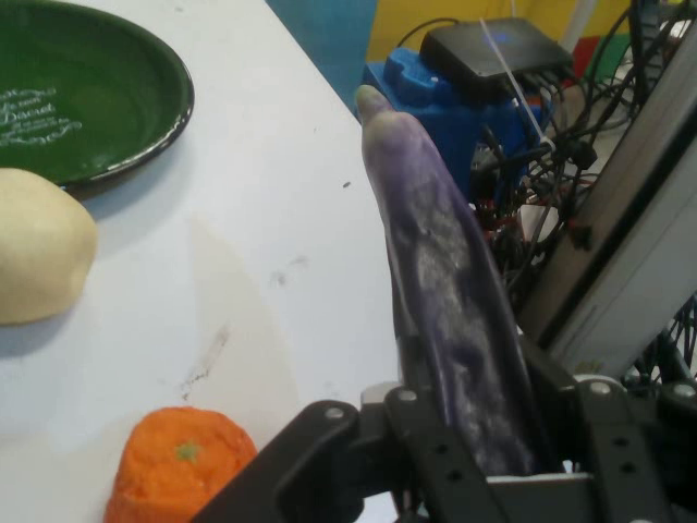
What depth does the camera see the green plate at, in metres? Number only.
0.473
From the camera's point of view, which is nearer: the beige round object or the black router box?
beige round object
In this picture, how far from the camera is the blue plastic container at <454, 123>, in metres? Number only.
1.064
